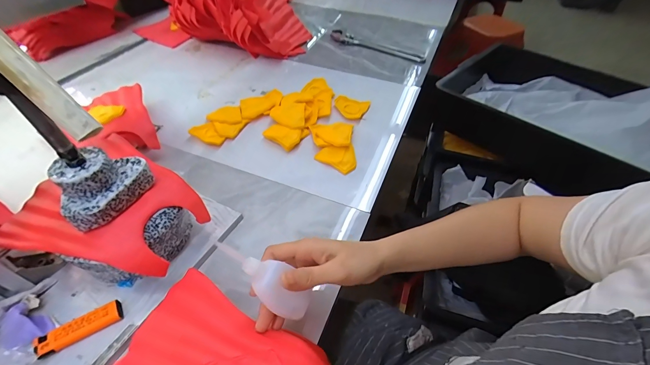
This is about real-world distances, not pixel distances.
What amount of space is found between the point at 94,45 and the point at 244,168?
776 mm

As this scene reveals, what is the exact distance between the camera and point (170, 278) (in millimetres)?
386

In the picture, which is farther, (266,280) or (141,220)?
(141,220)

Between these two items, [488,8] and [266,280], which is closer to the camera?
[266,280]

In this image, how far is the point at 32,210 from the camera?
1.200ft

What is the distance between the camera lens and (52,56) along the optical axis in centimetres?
82.7

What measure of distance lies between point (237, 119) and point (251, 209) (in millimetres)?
225

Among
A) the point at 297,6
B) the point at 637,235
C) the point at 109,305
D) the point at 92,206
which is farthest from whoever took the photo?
the point at 297,6

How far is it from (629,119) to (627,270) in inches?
25.18

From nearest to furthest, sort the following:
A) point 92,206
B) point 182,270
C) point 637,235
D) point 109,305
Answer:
point 637,235 → point 92,206 → point 109,305 → point 182,270

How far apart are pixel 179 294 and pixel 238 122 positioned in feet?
1.238

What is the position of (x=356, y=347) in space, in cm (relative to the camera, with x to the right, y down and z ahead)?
(4.3, 22.9, 41.3)

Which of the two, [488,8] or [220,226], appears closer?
[220,226]

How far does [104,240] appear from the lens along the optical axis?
0.325 m

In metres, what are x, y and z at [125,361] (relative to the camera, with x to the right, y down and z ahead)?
(-0.175, 0.157, 0.262)

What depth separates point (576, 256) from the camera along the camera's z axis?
27.1 cm

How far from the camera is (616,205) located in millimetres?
246

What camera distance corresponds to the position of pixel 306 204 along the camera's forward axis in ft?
1.555

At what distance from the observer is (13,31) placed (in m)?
0.783

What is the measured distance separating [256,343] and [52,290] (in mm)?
290

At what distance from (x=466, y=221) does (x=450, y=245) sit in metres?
0.037

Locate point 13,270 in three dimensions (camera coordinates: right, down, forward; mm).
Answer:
(-357, 101, 343)

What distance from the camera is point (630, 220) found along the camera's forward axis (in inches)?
8.75
